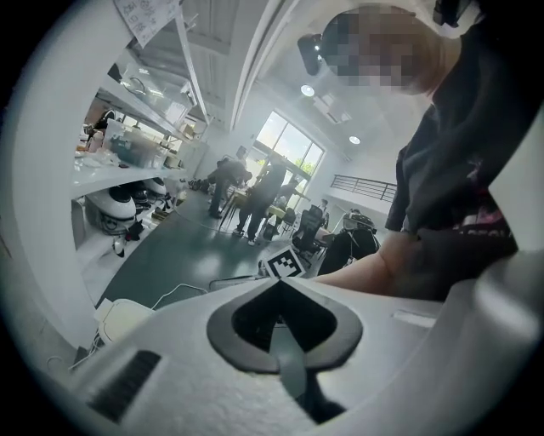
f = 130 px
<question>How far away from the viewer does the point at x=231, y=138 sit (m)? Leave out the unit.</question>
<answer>4.650</answer>
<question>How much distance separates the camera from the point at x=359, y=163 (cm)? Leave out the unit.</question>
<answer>572.0</answer>
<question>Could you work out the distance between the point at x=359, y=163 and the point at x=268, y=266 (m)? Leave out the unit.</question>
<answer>7.604</answer>
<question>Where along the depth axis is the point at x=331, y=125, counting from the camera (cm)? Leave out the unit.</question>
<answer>494.8</answer>
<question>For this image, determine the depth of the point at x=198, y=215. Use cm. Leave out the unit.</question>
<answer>228.1</answer>
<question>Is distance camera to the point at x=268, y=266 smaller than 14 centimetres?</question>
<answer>no</answer>
